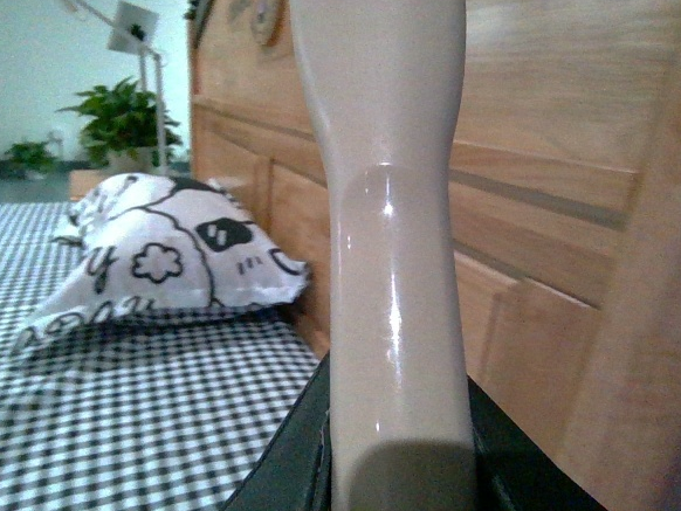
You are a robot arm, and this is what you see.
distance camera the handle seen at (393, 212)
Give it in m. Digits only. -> 0.086
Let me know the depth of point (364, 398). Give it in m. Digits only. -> 0.073
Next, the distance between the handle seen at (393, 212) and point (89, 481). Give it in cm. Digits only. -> 50.3
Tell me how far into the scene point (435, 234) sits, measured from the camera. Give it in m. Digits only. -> 0.086
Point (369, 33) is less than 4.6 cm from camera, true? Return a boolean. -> false
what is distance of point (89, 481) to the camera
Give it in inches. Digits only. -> 17.8
